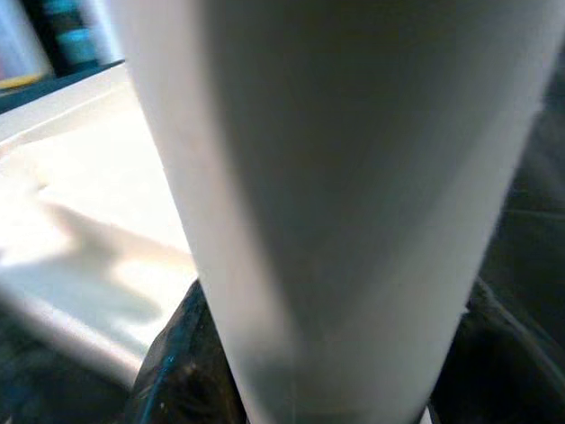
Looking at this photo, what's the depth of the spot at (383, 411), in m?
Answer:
0.059
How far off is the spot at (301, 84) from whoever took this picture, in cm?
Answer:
4.3
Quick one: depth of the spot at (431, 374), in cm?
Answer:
6.2
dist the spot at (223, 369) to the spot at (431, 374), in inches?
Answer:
1.4
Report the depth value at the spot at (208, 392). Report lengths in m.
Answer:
0.059
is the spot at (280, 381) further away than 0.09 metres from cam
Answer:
No.
